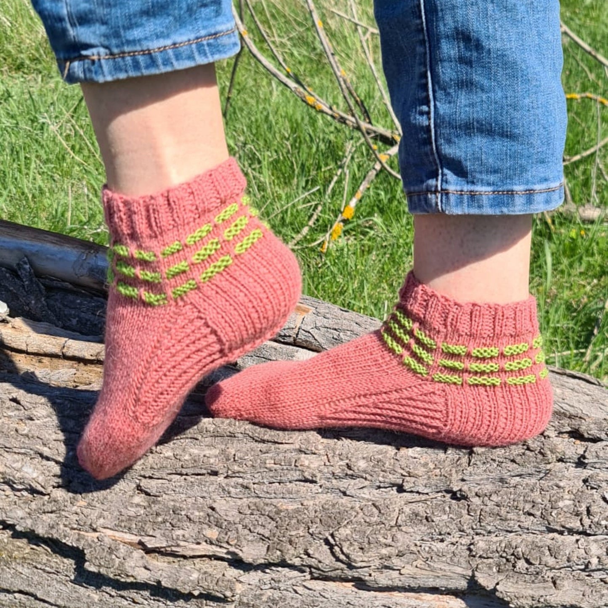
The pink knit sock at column 411, row 377 is at a depth of 84 cm.
Measured along its longest side, the larger of the pink knit sock at column 411, row 377 and the ribbed sock cuff at column 172, row 205 is the pink knit sock.
The depth of the ribbed sock cuff at column 172, row 205 is 75 cm.
The camera sees the rolled denim cuff at column 150, row 59 at a depth of 69 cm.
